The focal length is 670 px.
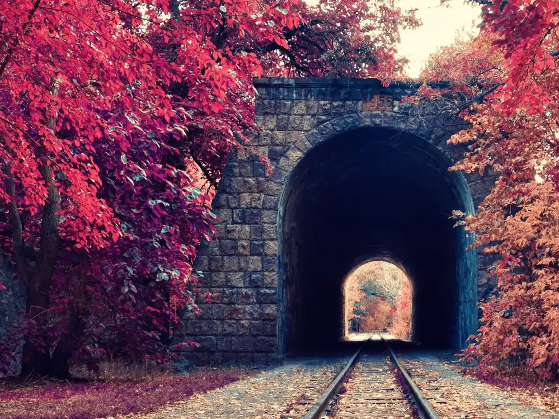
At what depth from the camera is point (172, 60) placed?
16972 millimetres

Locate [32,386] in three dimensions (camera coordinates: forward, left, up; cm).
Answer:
(1106, 377, -276)

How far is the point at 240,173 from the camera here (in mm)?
16712

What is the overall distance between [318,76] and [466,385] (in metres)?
11.1

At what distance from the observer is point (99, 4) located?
9380 millimetres

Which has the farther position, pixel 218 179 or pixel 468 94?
pixel 218 179

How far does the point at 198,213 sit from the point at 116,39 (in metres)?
5.18

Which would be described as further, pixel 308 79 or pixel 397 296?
pixel 397 296

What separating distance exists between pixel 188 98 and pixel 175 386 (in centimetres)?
630

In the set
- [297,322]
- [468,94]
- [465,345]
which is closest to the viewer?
[468,94]

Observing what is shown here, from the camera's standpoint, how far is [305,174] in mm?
18224

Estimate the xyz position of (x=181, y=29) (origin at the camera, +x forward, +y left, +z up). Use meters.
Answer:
(9.02, 1.22, 2.31)

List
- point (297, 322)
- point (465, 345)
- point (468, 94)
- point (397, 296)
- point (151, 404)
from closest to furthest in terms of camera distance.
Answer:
point (151, 404) → point (468, 94) → point (465, 345) → point (297, 322) → point (397, 296)

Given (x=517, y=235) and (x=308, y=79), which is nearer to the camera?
(x=517, y=235)

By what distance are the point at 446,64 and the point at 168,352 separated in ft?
41.2

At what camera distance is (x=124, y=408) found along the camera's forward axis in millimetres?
8921

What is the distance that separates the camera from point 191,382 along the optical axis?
39.4 feet

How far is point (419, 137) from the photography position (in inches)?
646

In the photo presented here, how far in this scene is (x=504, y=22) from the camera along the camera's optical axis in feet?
22.9

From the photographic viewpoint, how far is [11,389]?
1084 cm

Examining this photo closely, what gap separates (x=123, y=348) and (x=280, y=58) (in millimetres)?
12823

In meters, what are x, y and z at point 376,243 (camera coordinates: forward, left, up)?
(33.18, -4.82, -1.67)

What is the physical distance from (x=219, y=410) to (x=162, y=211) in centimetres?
484
